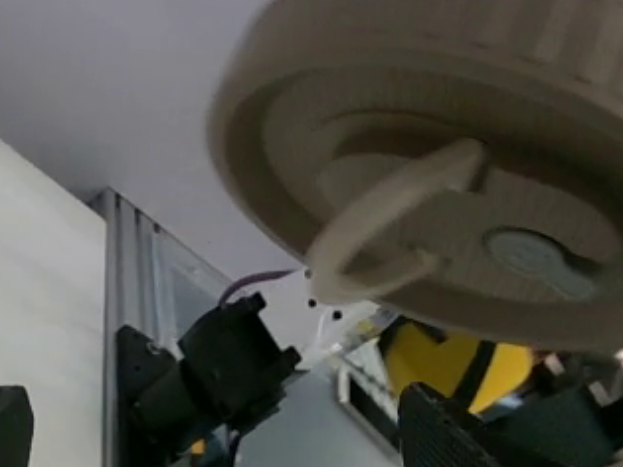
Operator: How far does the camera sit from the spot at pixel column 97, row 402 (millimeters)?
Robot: 587
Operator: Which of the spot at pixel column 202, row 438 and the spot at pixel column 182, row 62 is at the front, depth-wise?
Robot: spot at pixel column 202, row 438
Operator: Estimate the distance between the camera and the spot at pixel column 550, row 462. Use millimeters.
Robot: 104
